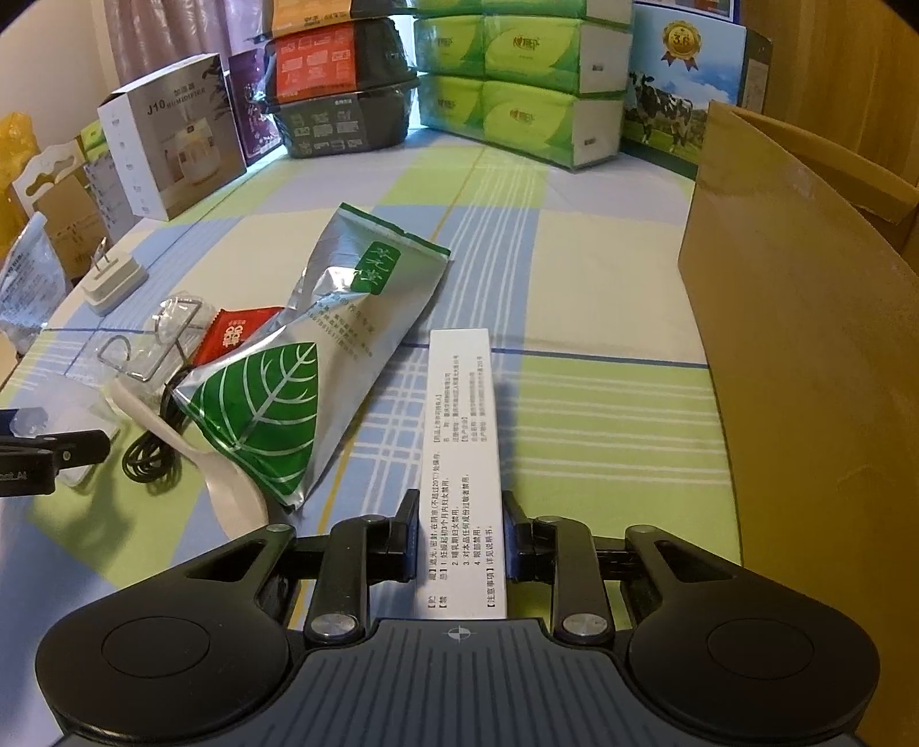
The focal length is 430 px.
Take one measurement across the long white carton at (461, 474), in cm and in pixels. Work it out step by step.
Physical span ≈ 2.3 cm
Opposite edges: (421, 474), (499, 474)
Apparent span = 499 - 421 = 78 px
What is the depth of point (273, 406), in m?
0.18
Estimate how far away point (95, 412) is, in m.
0.22
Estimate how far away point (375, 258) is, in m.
0.23
